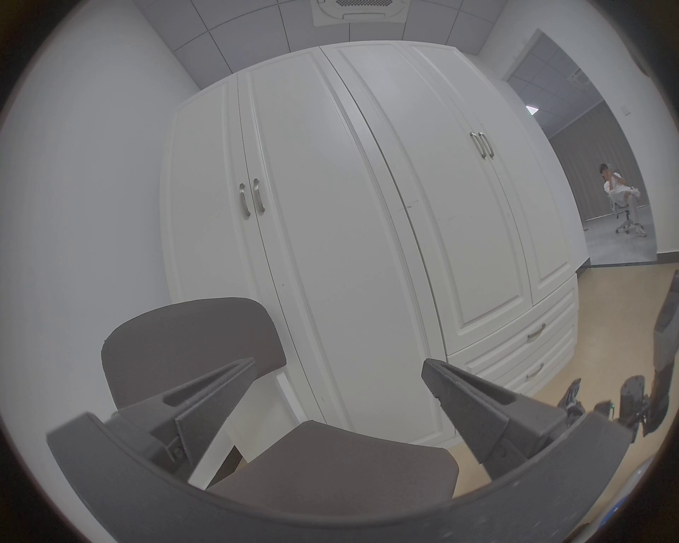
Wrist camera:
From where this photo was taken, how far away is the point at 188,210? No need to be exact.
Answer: 49 centimetres
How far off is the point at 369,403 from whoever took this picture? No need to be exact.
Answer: 46 centimetres
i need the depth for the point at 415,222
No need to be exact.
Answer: 47 centimetres
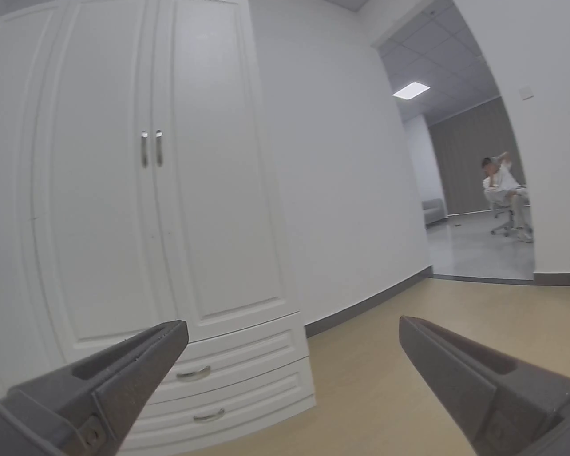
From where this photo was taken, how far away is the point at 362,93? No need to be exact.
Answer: 163 centimetres
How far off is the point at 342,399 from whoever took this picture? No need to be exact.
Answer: 82 centimetres
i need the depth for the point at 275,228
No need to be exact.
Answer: 76 centimetres
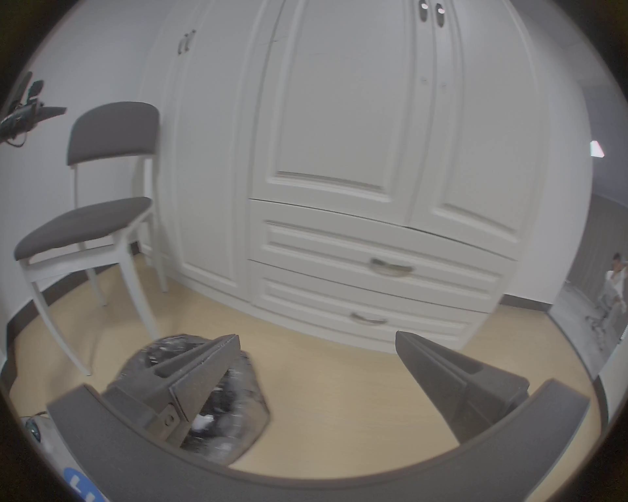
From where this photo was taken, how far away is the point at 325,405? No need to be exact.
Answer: 36 centimetres
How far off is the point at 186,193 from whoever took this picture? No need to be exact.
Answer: 47 centimetres
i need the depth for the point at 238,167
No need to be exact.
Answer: 40 centimetres
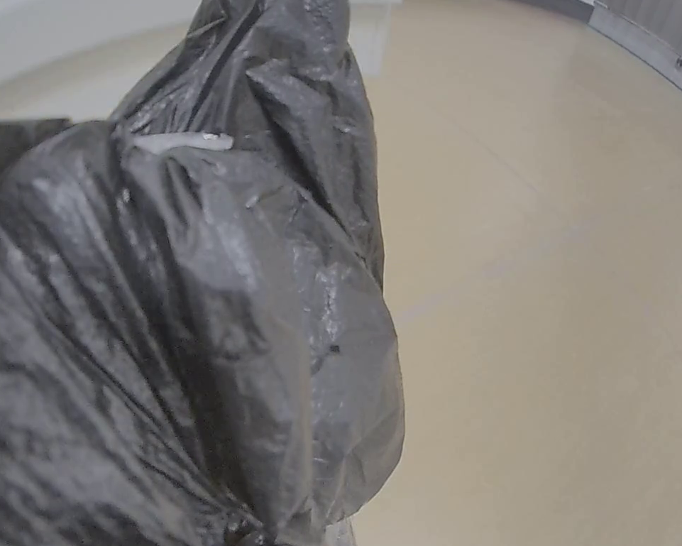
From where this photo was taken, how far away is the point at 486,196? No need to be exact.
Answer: 29 centimetres
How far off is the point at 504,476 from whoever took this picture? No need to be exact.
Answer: 15 centimetres
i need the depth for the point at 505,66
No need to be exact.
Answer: 55 centimetres
